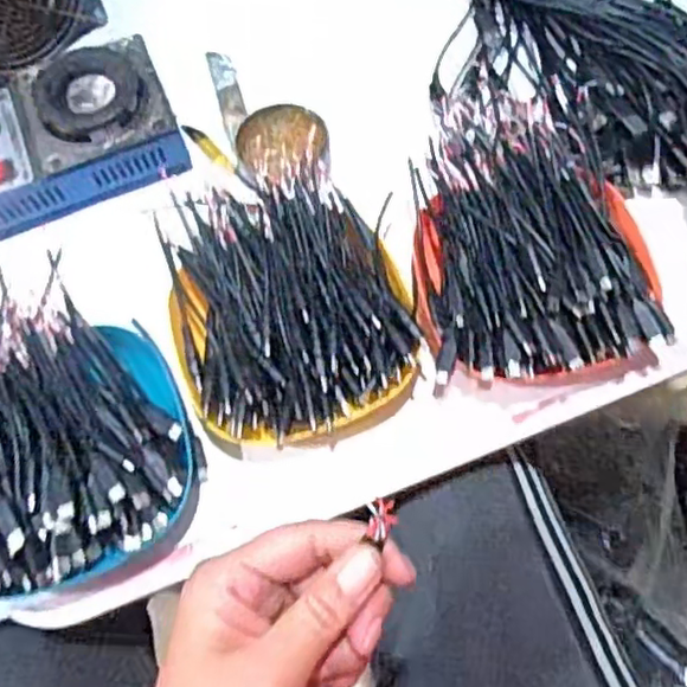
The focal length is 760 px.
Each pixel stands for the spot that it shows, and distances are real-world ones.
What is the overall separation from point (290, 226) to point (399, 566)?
0.23 metres

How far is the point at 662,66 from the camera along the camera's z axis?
48.9 cm

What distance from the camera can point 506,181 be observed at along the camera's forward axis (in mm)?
443

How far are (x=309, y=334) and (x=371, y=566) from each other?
162 mm

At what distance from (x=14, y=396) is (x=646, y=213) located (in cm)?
39.6

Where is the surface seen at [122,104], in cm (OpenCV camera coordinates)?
(-14.5, -15.8, 49.6)

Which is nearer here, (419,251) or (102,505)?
(102,505)

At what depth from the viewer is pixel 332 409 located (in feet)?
1.38

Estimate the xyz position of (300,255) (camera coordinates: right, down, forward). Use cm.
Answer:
(-2.5, -5.3, 44.9)

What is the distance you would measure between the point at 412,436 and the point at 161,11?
15.58 inches

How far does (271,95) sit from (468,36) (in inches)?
5.97

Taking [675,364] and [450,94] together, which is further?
[450,94]

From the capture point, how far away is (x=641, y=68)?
493mm

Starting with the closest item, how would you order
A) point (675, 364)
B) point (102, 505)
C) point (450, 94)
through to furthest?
point (102, 505)
point (675, 364)
point (450, 94)

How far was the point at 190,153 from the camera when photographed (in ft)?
1.72

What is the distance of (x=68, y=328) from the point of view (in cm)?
44.5

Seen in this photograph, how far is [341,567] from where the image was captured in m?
0.29

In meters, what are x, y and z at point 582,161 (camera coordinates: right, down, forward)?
(0.149, -0.113, 0.459)

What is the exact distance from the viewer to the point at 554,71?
524mm

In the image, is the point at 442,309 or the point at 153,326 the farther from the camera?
the point at 153,326

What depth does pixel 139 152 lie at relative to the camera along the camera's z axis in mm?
496

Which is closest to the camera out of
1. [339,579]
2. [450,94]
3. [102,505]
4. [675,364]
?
[339,579]

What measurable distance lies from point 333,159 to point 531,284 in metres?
0.18
